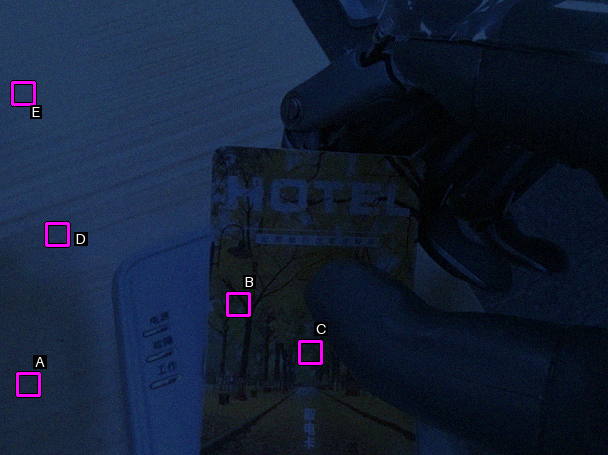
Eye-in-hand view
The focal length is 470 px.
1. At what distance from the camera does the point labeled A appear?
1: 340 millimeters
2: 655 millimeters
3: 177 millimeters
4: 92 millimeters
3
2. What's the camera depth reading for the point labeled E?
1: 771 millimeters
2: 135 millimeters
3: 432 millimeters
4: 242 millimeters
4
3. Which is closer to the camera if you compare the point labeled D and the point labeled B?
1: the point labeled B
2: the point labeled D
1
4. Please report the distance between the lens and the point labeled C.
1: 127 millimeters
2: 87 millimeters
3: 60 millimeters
1
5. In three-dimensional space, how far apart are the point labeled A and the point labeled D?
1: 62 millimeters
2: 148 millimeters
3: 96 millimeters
1
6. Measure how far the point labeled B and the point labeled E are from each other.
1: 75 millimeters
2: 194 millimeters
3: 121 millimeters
2
